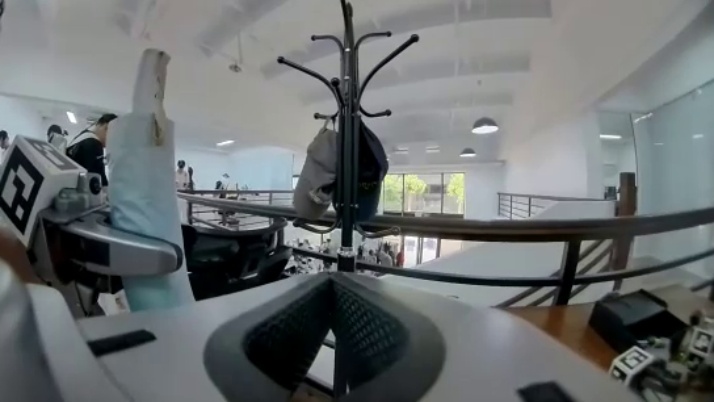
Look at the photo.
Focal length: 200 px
the grey cap, width
(Unit: cm)
Answer:
9.5 centimeters
Please tell me how long the grey cap is. (Unit: cm)
Answer:
27.3 centimeters
Measure how far the black coat stand at (x=345, y=88) and the grey cap at (x=316, y=181) are from each other. (Unit: cm)
Answer:
26.4 centimeters
